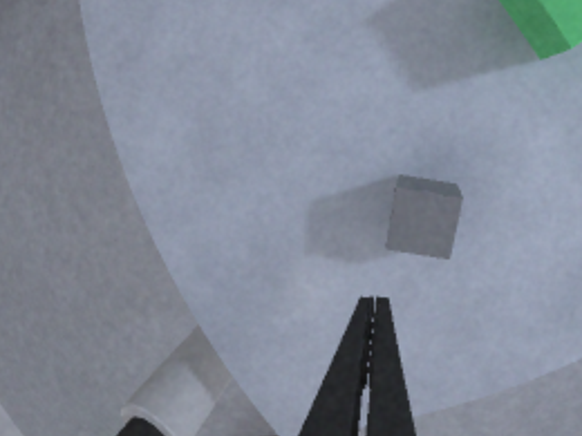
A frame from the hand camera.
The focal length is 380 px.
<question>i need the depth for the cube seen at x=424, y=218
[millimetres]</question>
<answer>198 millimeters</answer>
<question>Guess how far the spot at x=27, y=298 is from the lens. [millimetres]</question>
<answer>1743 millimeters</answer>
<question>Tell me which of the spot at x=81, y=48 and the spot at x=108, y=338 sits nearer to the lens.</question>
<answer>the spot at x=81, y=48</answer>
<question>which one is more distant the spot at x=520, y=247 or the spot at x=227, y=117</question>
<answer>the spot at x=227, y=117</answer>
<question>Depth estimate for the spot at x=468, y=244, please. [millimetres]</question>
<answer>230 millimeters</answer>
